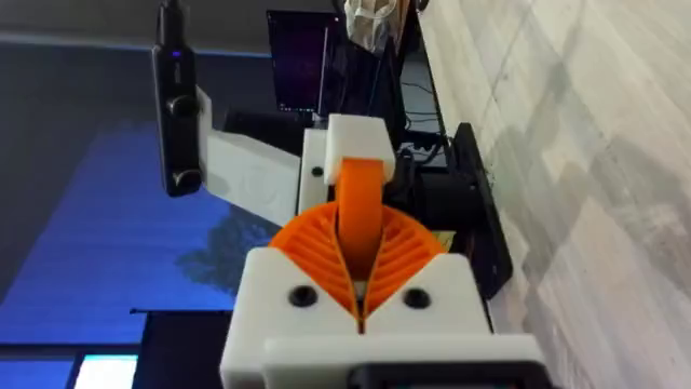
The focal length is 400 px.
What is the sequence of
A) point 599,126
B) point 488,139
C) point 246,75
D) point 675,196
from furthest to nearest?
point 246,75
point 488,139
point 599,126
point 675,196

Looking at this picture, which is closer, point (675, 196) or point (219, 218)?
point (675, 196)

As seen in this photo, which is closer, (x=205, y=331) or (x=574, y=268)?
(x=574, y=268)

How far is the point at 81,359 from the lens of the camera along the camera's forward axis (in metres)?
1.930

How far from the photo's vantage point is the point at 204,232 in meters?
2.290

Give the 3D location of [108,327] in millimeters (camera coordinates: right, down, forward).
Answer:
(-1231, 709, 2006)

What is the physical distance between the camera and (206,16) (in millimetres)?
2988

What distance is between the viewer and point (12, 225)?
2.197 metres

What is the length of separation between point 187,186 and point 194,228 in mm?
2131

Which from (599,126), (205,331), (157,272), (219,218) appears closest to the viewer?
(599,126)

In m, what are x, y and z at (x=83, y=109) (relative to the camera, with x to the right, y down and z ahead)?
(-1.757, -0.522, 2.596)

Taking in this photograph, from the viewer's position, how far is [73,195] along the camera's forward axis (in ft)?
7.584

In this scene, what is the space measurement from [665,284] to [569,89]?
151 millimetres

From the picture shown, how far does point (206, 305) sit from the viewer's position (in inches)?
82.94

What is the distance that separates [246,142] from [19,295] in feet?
8.050

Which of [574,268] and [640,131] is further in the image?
[574,268]

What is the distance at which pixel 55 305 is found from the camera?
203.3cm

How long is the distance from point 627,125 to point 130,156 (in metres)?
2.726

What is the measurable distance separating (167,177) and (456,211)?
0.273m

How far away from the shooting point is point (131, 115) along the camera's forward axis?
103.35 inches

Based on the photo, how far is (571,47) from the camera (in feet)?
0.952

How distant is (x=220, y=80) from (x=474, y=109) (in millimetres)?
2896

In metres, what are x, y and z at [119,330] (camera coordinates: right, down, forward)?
(-1.175, 0.719, 2.004)
